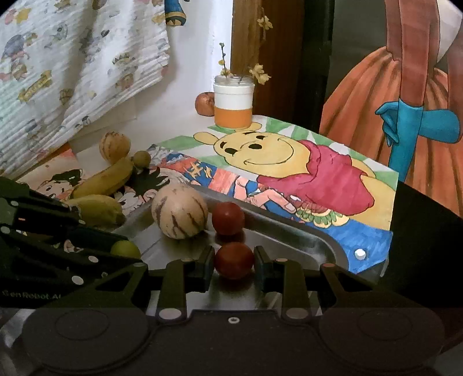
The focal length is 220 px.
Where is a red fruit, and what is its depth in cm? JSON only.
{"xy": [228, 218], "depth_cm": 18.3}
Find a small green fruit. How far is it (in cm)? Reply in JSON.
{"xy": [125, 249], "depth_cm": 15.3}
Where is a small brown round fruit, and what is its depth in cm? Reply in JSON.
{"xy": [142, 158], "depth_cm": 28.0}
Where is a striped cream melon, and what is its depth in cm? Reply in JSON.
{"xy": [179, 212], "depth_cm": 17.1}
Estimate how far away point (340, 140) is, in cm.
56.4
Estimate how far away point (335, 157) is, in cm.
33.7
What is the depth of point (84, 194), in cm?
20.5
